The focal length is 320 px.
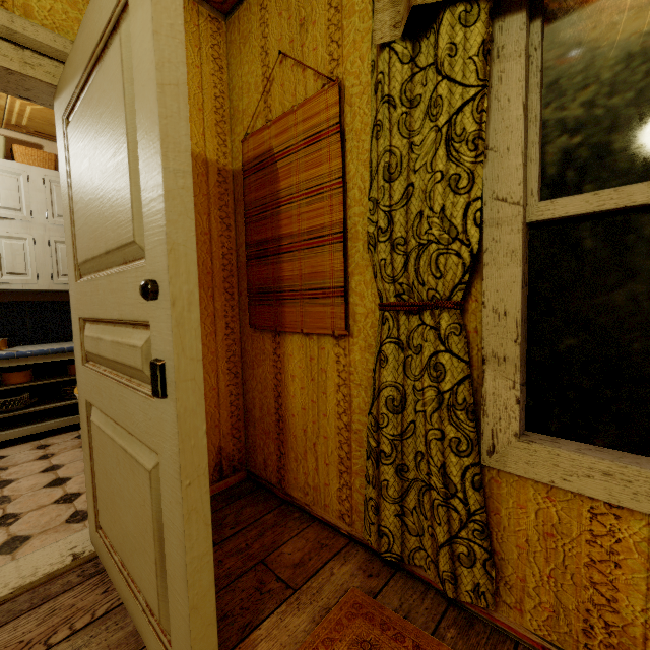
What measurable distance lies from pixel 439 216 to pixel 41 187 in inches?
145

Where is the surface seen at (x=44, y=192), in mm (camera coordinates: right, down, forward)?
(-2602, -1228, 3012)

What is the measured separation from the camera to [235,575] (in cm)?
141

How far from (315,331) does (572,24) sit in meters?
1.38

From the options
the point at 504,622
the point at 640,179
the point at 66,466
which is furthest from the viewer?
the point at 66,466

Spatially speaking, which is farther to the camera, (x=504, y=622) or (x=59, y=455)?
(x=59, y=455)

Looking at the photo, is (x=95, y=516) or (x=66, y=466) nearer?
(x=95, y=516)

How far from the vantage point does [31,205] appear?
2953mm

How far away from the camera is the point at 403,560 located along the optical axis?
128 centimetres

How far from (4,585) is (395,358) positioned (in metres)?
1.88

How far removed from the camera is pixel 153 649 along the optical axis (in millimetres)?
1044

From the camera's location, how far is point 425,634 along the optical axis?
1127 millimetres

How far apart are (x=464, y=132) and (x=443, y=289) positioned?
19.2 inches

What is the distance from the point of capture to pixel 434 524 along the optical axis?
3.81 ft

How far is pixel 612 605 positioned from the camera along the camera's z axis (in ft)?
3.06

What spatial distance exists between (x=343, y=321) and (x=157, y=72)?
1046 millimetres

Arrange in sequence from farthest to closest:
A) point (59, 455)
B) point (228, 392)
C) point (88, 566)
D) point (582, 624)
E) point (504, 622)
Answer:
point (59, 455) > point (228, 392) > point (88, 566) > point (504, 622) > point (582, 624)

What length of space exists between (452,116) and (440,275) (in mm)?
490

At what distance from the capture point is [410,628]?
1149mm

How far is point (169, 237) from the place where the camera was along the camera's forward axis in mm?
762

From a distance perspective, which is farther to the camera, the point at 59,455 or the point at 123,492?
the point at 59,455

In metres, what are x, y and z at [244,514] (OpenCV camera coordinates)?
(-0.45, 1.06, 1.82)

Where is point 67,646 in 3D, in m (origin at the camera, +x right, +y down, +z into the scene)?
(-0.90, 1.12, 1.13)
